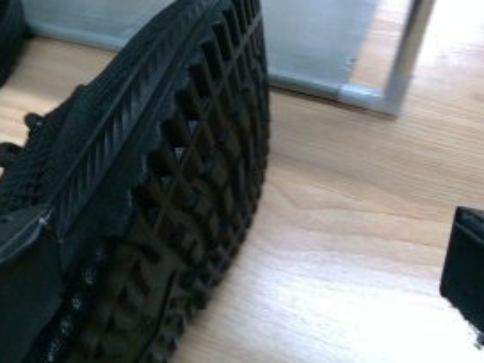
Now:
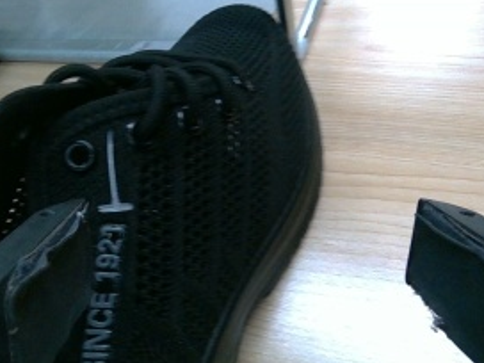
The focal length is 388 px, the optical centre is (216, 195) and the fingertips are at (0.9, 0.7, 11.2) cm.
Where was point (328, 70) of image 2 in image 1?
[429, 116]
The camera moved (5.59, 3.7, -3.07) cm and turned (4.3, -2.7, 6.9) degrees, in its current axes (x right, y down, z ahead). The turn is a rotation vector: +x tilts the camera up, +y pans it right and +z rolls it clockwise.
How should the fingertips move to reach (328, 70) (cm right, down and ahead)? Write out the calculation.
Match in image 1: (429, 116)
Lens distortion: small
Corrected for the turn = (429, 116) rotated by (-4.3, 2.7, -6.9) degrees = (440, 118)
Disparity in x = 440 − 328 = 112 px
Pixels from centre = 440 − 216 = 224 px
Depth = (focal length × move right − pixels from centre × move ahead) / disparity = (388 × 5.59 − 224 × (-3.07)) / 112 = (2168.92 − (-687.68)) / 112 = 2856.6 / 112 = 25.5 cm
Right of the camera = (x − centre x) × depth / focal length = (328 − 216) × 25.5 / 388 = 7.4 cm
Down from the camera = (y − centre y) × depth / focal length = (70 − 195) × 25.5 / 388 = -8.2 cm
Offset = (right, down, depth) − fingertips = (7.4, -8.2, 25.5) − (0.9, 0.7, 11.2) = (6.5, -8.9, 14.3) cm
Between the fingers? no
